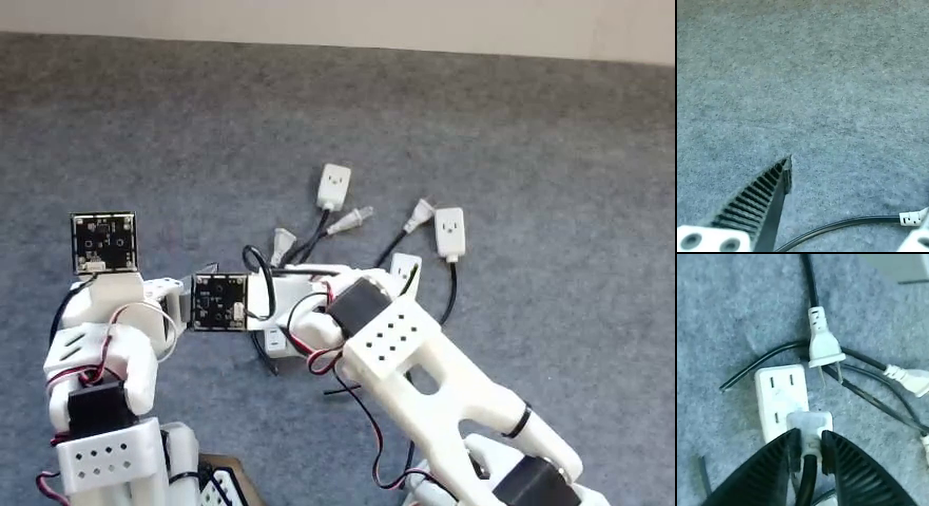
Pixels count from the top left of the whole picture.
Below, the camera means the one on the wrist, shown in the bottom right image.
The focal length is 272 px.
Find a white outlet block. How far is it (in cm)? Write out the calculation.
Pixel: (781, 396)
Opposite edges: (758, 406), (807, 400)
Size in pixels = √((807 - 758)² + (406 - 400)²) = 49 px
Actual size ≈ 3.1 cm
Depth = focal length · actual size / size in pixels = 272 · 3.1 / 49 = 17.2 cm
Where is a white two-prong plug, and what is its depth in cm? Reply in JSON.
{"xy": [807, 423], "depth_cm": 13.5}
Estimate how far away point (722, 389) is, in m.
0.17
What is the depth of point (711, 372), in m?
0.17
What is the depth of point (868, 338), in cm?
20.1
